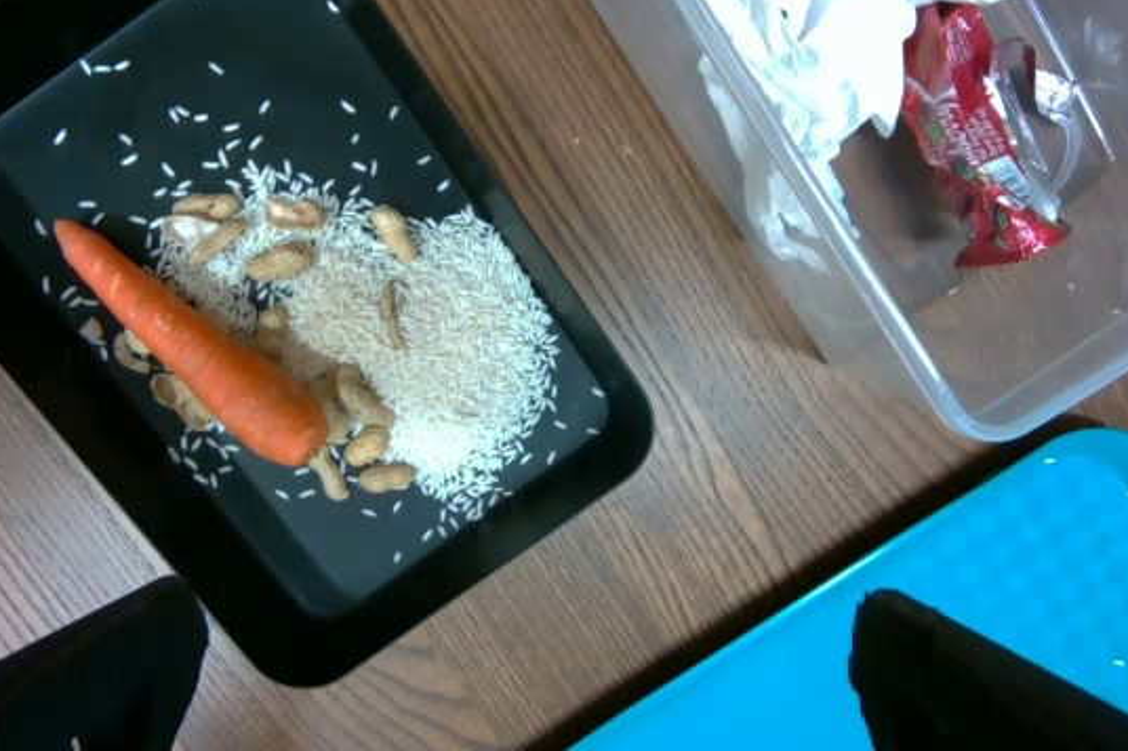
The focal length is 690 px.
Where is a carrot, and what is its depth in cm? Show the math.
Position in the image: (268, 411)
Opposite edges: (62, 246), (315, 448)
Apparent size = √((315 - 62)² + (448 - 246)²) = 324 px
Real size ≈ 12.8 cm
Depth = focal length · real size / apparent size = 690 · 12.8 / 324 = 27.3 cm
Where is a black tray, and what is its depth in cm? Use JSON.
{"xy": [306, 632], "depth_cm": 30.2}
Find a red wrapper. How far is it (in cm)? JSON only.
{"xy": [1006, 203], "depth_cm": 24.3}
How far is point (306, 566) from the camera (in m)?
0.305
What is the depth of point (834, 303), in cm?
28.4
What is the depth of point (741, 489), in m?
0.316
